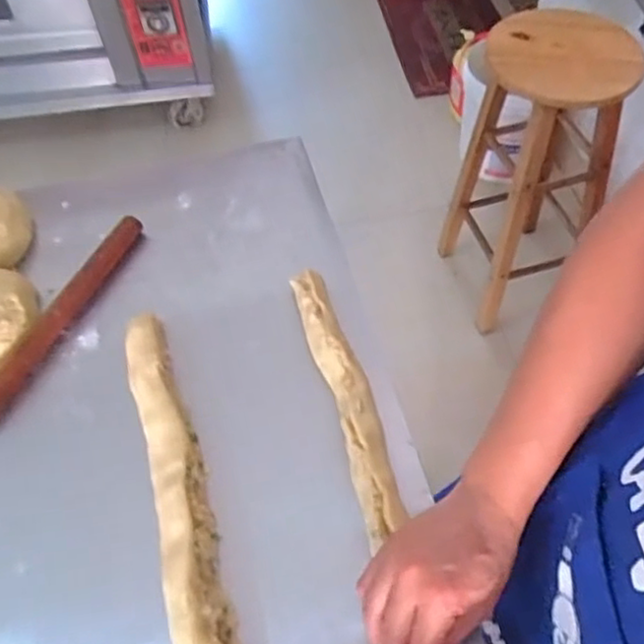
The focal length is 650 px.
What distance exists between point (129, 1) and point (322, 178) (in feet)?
2.328

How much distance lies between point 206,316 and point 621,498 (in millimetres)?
533

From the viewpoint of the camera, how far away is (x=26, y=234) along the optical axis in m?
0.789

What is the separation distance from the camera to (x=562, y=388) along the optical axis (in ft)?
1.538

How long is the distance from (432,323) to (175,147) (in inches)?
39.30

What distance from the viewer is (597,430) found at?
0.471 meters

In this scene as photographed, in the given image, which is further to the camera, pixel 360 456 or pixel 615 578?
pixel 360 456

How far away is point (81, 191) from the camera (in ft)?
2.746

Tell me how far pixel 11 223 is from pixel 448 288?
45.52 inches

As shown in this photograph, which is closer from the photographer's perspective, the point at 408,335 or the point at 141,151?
the point at 408,335

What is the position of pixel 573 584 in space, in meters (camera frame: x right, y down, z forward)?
(0.172, 0.178, 0.455)

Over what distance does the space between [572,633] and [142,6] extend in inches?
68.89

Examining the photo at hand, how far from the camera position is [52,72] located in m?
1.872

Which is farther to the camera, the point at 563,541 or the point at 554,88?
the point at 554,88

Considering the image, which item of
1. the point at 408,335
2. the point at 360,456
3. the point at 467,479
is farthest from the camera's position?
the point at 408,335

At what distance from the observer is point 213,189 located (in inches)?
32.93

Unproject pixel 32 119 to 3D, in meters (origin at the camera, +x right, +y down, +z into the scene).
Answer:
(-0.877, -0.617, 1.987)

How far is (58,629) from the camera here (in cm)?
58.9

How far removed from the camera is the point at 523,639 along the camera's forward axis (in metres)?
0.545

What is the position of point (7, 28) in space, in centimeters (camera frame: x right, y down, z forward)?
(-84.1, -79.0, 173.7)

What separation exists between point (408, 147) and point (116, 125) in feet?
2.986

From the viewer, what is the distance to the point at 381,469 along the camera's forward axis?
0.591m

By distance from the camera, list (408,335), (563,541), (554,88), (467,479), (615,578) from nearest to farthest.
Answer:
(615,578), (563,541), (467,479), (554,88), (408,335)
